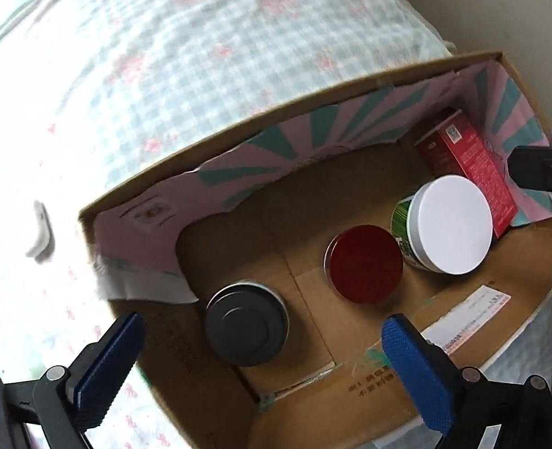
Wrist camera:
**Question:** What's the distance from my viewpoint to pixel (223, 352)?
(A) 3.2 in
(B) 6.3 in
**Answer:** (B) 6.3 in

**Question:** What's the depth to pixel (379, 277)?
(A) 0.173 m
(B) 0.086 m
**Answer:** (A) 0.173 m

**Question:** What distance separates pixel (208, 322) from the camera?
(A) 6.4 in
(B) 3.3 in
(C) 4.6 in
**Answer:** (A) 6.4 in

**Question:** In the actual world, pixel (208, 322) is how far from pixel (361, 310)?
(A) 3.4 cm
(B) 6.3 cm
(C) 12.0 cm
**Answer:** (C) 12.0 cm

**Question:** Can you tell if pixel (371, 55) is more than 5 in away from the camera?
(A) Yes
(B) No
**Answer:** (A) Yes

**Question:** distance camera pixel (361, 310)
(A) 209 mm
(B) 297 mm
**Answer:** (A) 209 mm

